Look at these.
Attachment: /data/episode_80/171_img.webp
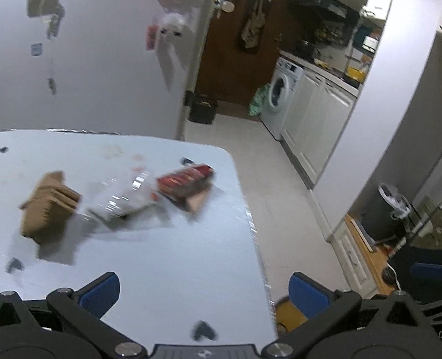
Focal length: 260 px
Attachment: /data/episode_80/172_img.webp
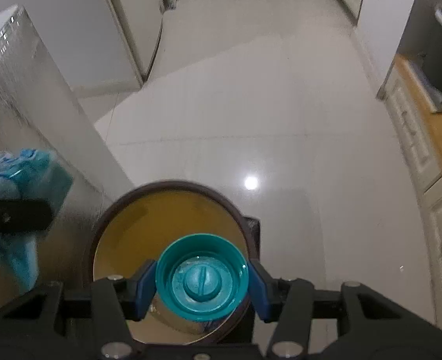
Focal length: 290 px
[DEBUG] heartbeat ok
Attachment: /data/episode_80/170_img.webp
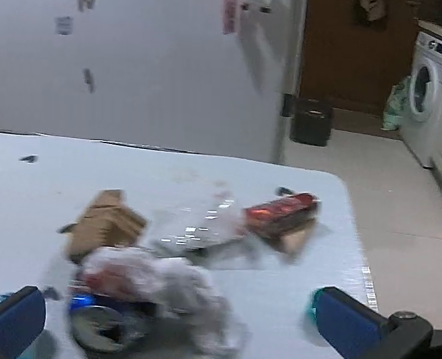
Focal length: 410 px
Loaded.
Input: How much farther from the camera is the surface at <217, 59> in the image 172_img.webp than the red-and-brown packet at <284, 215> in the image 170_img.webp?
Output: 0.81 m
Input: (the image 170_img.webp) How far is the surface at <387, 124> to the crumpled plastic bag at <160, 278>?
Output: ~3.09 m
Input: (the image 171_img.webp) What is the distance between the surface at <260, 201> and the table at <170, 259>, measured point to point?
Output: ~1.47 m
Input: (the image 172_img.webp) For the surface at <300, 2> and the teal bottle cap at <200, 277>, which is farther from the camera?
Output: the surface at <300, 2>
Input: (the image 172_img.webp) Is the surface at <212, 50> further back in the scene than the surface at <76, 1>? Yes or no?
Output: yes
